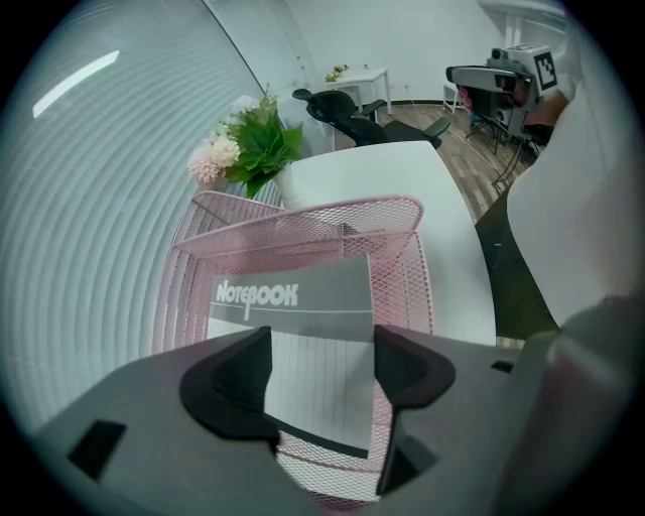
**Depth estimate for the spot at pixel (436, 230), please. Report lengths in inches.**
13.6 inches

**Could you estimate how far the spot at pixel (449, 247) is from the camera? Report lengths in inches.**
12.6 inches

**Work out how far the spot at pixel (228, 235) is from the camera's viewpoint. Report lengths in inches.**
5.8 inches

**I need the actual distance from the spot at pixel (224, 235) to the spot at pixel (449, 247), not the on-screen one. Report lengths in inches.**
18.3 inches

**Let me know the depth of the spot at pixel (191, 190). Report lengths in inches.**
9.0 inches

**How far do you reckon the spot at pixel (441, 203) is from the spot at pixel (199, 284)? Report lengths in inches.**
23.5 inches

**Of the spot at pixel (224, 235) and the spot at pixel (199, 284), which sits deeper in the scene?**
the spot at pixel (199, 284)

